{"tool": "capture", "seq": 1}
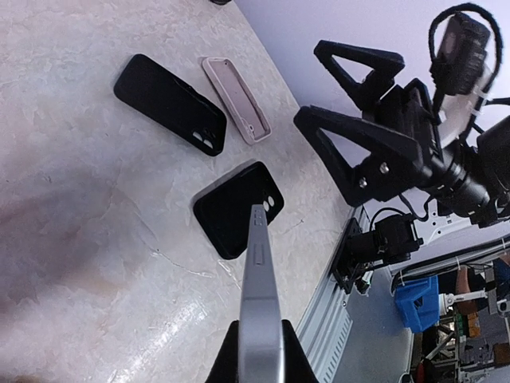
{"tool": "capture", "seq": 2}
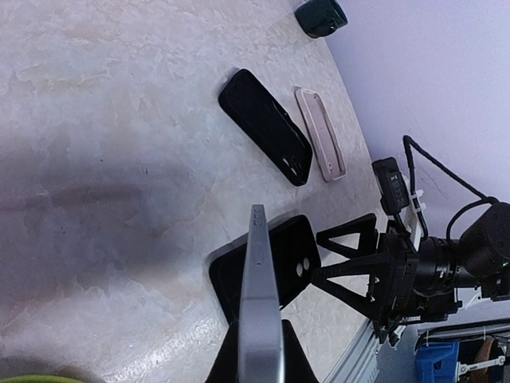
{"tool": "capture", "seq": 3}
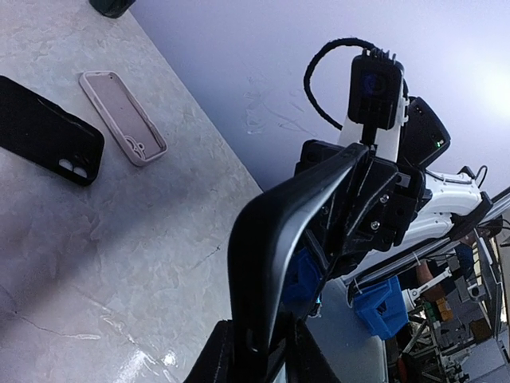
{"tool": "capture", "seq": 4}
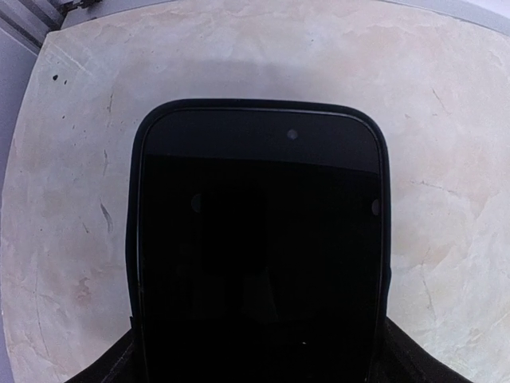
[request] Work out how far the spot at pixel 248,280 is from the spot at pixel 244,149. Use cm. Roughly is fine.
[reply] 4
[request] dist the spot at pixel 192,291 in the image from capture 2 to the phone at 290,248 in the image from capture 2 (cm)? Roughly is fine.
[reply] 13
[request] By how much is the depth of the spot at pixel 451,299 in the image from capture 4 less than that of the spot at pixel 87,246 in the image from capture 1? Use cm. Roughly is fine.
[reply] 10
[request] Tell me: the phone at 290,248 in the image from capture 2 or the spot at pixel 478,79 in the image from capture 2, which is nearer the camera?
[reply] phone at 290,248 in the image from capture 2
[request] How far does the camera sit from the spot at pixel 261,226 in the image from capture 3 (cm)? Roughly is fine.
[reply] 6
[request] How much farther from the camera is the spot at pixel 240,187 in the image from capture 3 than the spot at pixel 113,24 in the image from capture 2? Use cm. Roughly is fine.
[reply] 31
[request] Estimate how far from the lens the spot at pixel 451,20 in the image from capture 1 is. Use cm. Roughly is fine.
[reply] 13
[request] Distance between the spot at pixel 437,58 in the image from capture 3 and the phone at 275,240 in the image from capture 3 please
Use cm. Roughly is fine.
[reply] 63
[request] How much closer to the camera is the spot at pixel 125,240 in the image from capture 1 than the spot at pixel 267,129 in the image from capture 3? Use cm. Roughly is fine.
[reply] 40
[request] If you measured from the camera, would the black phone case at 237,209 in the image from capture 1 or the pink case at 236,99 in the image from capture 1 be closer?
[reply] black phone case
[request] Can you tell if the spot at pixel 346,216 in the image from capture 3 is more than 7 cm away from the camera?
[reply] yes
